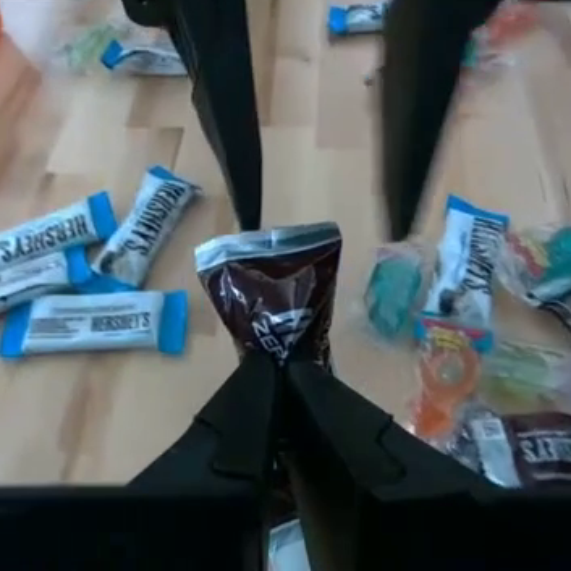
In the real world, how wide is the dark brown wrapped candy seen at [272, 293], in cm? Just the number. 2.7
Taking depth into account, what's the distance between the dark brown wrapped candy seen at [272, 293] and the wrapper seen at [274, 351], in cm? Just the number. 1.2
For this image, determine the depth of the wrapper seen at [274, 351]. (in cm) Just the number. 10.4
